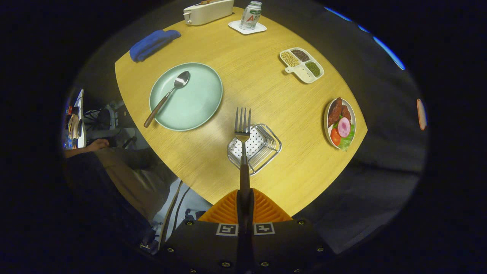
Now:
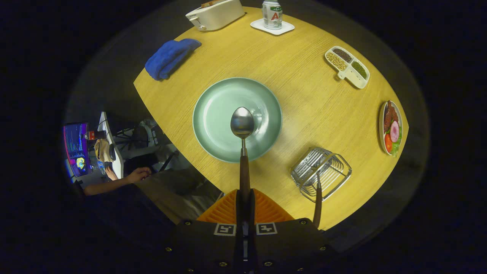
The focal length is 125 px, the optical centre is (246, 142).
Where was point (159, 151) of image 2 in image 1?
[118, 136]
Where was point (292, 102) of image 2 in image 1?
[235, 86]
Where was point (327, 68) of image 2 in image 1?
[278, 63]
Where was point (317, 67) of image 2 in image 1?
[269, 62]
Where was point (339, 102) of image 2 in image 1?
[281, 91]
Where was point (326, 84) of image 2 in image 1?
[272, 76]
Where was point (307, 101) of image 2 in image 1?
[250, 87]
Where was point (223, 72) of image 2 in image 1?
[186, 58]
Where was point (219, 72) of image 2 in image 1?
[184, 58]
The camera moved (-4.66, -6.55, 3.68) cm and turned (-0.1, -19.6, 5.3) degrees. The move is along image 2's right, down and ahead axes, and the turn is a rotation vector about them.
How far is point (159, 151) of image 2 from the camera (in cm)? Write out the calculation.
Match in image 1: (118, 136)
Lens distortion: too large to triangulate
Depth by eye ≈ 120.1 cm
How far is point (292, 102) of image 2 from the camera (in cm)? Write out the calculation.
Match in image 1: (235, 86)
Lens distortion: too large to triangulate
Depth by eye ≈ 26.2 cm
